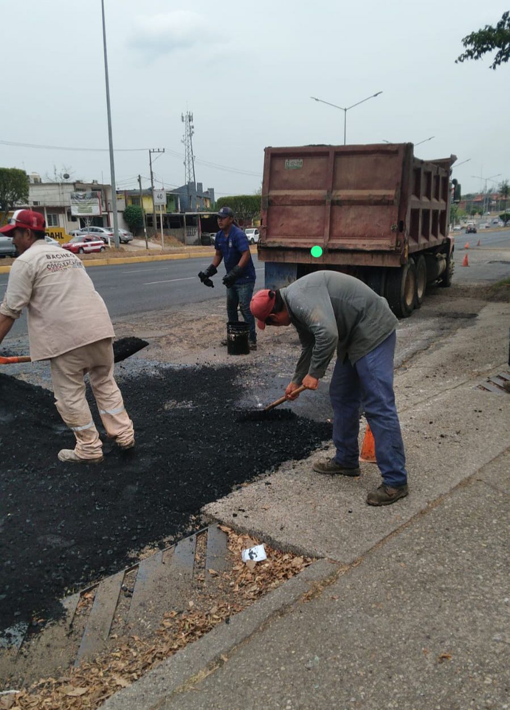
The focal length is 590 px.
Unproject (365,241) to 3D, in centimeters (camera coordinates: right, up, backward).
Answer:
(165, 169, -888)

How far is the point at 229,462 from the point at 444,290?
1064cm

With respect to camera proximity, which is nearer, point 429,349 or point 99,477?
point 99,477

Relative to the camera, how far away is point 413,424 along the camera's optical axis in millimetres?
4863

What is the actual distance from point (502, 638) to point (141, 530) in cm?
192

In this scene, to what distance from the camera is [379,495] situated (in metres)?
3.54

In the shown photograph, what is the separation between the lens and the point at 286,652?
240cm

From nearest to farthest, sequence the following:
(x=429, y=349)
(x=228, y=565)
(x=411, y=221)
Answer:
(x=228, y=565) → (x=429, y=349) → (x=411, y=221)

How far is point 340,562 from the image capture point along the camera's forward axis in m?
2.97

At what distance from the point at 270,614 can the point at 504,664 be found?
948mm

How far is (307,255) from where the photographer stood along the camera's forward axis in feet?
30.3

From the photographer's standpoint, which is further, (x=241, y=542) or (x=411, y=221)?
(x=411, y=221)

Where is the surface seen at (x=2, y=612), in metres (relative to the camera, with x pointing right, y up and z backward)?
(-1.16, -1.18, -2.74)

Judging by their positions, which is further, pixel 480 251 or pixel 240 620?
pixel 480 251

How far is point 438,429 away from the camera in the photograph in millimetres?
4727

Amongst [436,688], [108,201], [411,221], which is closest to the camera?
[436,688]

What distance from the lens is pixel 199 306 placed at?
11820mm

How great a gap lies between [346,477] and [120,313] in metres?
7.85

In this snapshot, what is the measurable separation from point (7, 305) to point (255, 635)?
105 inches

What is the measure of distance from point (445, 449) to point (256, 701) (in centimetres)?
262

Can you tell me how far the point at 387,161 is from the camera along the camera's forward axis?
8641 mm

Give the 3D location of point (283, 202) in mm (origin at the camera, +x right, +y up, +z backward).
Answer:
(442, 2377, -9266)

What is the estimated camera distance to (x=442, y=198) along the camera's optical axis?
462 inches
